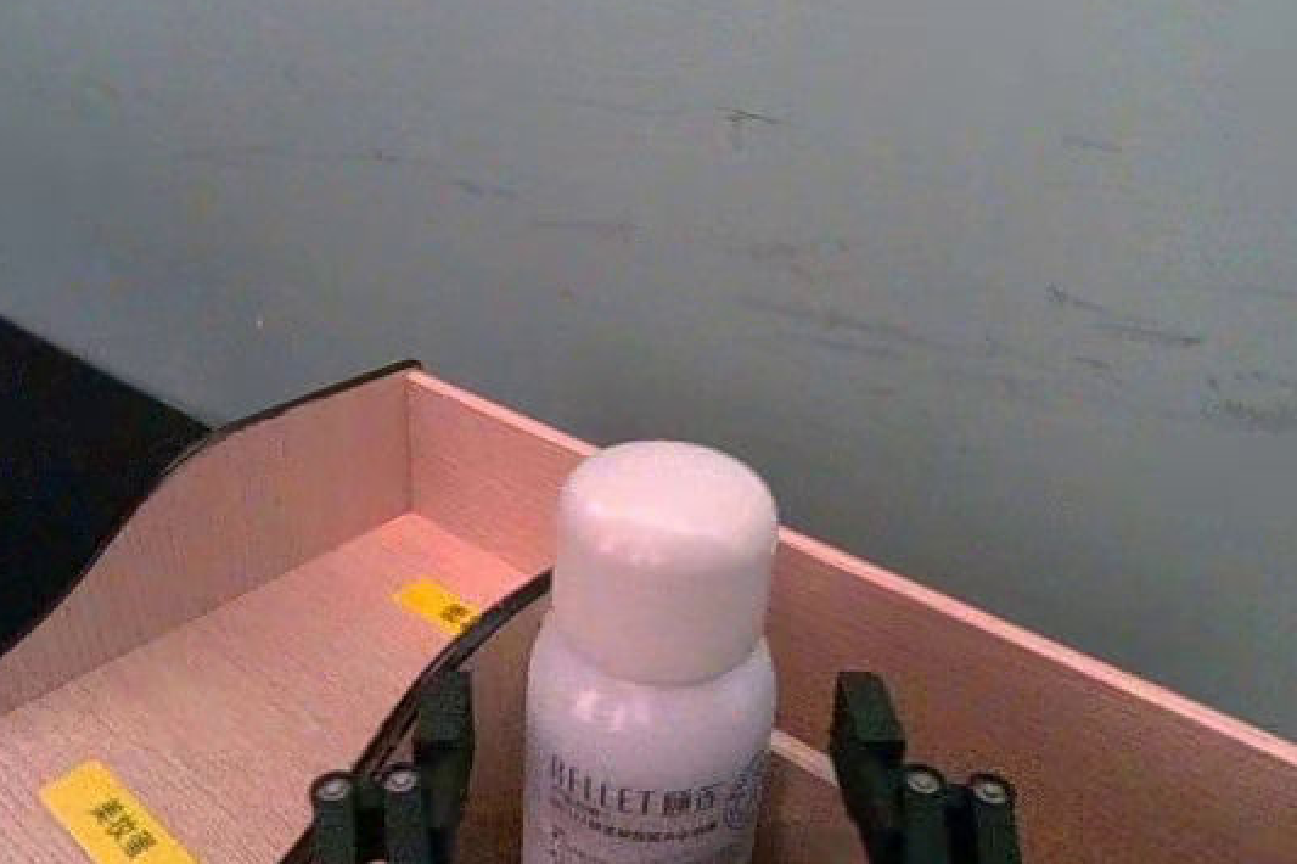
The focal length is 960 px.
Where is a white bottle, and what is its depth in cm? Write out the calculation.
Pixel: (650, 689)
Edges: (527, 675), (775, 679)
Span in pixels = √((775 − 527)² + (679 − 675)²) = 248 px
True span ≈ 4.2 cm
Distance = focal length × true span / span in pixels = 960 × 4.2 / 248 = 16.3 cm
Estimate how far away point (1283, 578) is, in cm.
25.8
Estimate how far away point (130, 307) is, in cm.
58.4
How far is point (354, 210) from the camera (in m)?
0.431
